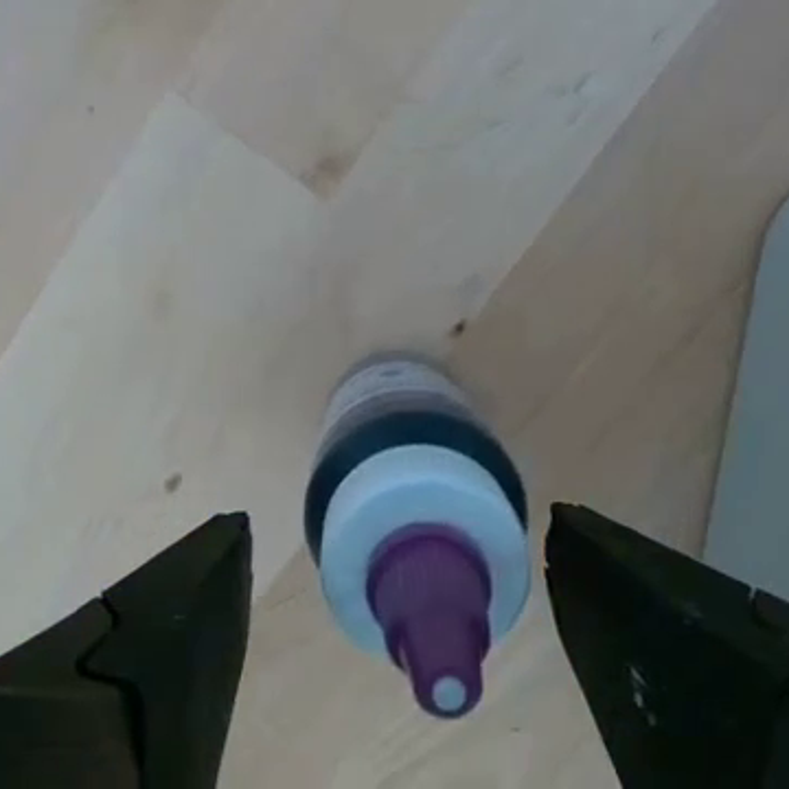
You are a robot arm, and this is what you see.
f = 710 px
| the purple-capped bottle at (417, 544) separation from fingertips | 1.7 centimeters |
